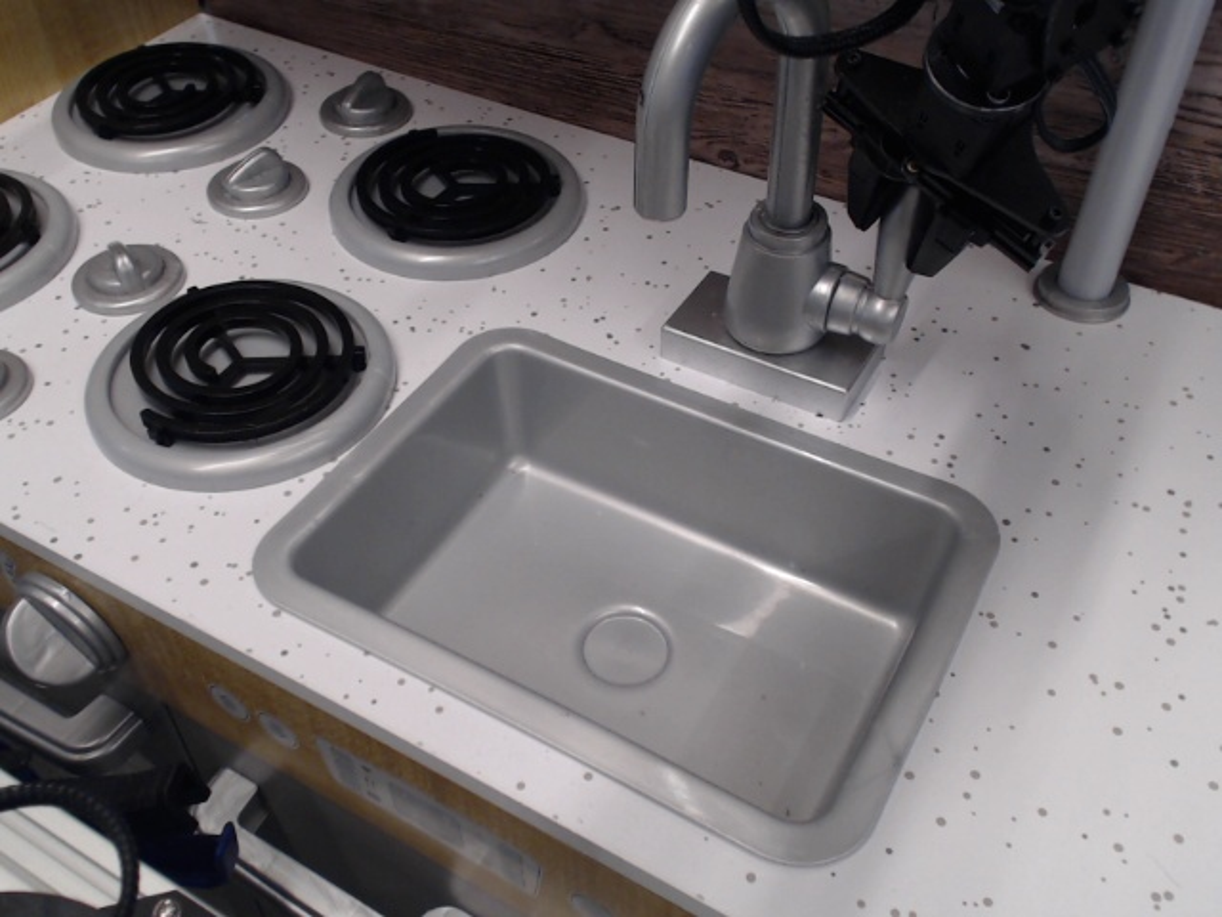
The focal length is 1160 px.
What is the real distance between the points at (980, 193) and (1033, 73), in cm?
5.0
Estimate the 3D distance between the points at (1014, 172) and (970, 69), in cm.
5.6
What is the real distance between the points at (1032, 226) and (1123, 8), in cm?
8.2
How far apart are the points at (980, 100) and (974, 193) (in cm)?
4.9
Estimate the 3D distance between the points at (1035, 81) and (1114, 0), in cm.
3.9
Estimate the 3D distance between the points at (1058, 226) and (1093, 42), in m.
0.07
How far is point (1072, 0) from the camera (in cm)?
31.3
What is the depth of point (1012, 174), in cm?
40.6
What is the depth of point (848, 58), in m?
0.42
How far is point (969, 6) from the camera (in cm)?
34.8
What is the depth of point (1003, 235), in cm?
41.9
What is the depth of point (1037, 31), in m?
0.34
